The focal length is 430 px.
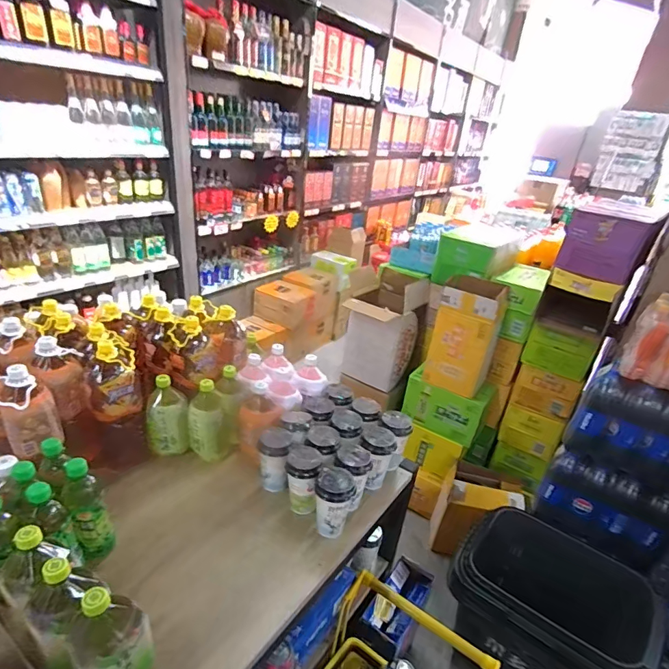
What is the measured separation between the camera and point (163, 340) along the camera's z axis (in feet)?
3.55

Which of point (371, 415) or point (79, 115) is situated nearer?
point (371, 415)

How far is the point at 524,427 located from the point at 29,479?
73.63 inches

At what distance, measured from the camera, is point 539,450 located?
193.6 centimetres

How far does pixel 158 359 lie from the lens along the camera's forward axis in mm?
1096

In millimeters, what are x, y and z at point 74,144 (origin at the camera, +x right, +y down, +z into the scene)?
(-1218, -863, 2119)

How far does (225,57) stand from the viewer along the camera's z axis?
8.185 feet

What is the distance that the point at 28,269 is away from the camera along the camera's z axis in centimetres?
205.0

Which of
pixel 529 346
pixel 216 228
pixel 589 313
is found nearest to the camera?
pixel 589 313

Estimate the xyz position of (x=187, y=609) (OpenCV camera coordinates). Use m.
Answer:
(-0.256, 0.480, 0.694)

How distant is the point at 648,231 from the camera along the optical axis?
1499 millimetres

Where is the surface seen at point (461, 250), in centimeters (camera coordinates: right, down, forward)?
(52.5, -33.2, 189.1)

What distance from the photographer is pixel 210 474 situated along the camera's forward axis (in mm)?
1004

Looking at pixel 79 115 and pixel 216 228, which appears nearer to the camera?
pixel 79 115

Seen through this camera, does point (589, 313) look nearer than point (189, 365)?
No

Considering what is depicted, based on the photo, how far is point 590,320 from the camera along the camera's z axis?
1654 mm

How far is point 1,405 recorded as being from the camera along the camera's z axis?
75.4 centimetres

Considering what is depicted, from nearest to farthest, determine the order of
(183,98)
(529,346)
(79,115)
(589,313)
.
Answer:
1. (589,313)
2. (529,346)
3. (79,115)
4. (183,98)

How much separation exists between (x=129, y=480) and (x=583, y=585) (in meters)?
1.32

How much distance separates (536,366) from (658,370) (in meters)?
0.54

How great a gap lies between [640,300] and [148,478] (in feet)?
5.43

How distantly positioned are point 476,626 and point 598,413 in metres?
0.81

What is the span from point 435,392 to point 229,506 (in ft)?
3.98
